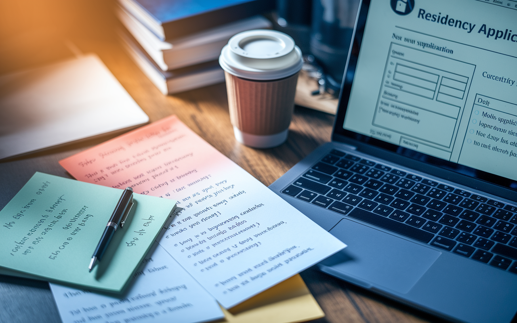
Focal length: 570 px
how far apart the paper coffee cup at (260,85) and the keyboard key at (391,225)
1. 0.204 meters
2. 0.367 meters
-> 1
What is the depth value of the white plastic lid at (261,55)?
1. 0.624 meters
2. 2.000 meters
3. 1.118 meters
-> 1
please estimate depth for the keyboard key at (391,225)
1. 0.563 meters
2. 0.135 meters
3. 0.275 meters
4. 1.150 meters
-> 1
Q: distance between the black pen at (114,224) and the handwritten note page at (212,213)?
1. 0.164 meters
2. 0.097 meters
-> 2
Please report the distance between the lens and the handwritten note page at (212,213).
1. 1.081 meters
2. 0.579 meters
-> 2
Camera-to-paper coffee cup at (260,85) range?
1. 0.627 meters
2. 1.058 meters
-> 1
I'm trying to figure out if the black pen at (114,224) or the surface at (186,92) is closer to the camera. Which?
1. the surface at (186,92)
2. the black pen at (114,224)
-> 2
